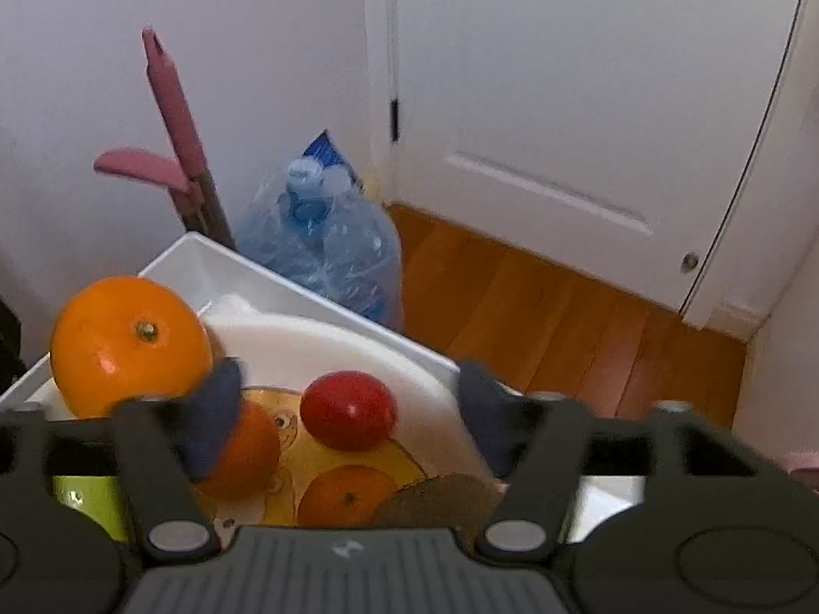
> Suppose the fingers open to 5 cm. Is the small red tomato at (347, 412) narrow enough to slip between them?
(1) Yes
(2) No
(1)
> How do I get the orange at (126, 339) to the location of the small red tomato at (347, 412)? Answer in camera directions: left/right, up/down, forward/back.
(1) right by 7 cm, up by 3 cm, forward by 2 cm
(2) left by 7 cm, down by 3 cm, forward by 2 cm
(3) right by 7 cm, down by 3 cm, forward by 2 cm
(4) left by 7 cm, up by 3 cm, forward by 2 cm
(3)
